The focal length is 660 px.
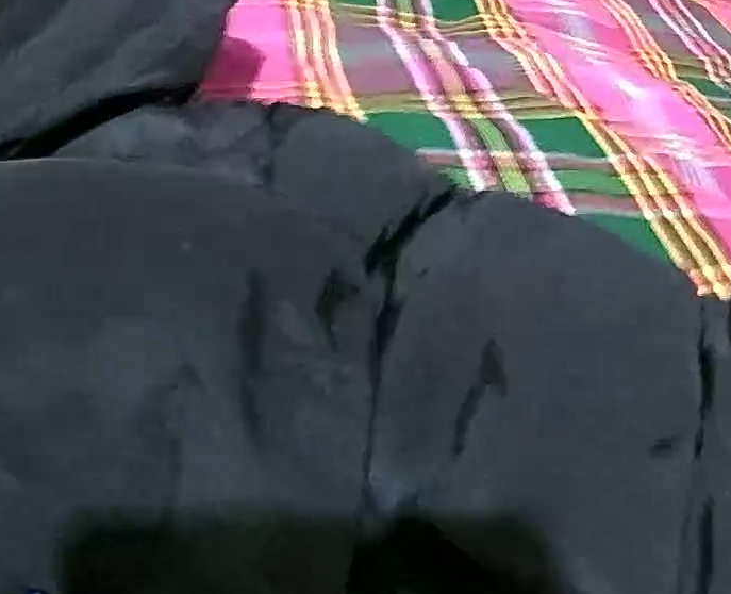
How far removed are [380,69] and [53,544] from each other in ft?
0.986

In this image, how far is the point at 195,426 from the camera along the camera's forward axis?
0.376ft

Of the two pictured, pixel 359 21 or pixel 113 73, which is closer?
pixel 113 73

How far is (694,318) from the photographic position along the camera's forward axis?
165mm

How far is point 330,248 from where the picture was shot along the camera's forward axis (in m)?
0.163

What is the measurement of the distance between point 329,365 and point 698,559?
0.085 metres

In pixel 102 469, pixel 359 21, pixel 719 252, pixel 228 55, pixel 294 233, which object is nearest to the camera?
pixel 102 469

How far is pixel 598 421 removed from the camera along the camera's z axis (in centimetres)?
12.6

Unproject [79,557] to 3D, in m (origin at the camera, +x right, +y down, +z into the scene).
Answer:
(-0.046, 0.042, 0.094)

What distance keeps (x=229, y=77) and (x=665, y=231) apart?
0.696ft

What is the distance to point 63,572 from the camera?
0.092 metres

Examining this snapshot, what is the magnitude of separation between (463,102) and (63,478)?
0.898ft

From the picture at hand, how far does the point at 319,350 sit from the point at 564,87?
28.6cm

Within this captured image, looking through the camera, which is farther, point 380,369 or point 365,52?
point 365,52

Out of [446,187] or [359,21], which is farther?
[359,21]

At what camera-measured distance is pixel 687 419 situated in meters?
0.130

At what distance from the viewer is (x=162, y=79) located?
0.209 metres

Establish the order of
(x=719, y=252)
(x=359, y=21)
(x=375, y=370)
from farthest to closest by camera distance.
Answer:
1. (x=359, y=21)
2. (x=719, y=252)
3. (x=375, y=370)

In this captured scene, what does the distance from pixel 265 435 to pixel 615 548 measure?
0.069 meters

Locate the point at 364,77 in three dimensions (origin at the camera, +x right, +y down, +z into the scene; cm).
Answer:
(0.4, -11.4, 32.9)

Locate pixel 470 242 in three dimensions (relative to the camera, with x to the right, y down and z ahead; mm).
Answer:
(28, -15, 173)

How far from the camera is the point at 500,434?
124 mm

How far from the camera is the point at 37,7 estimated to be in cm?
21.3
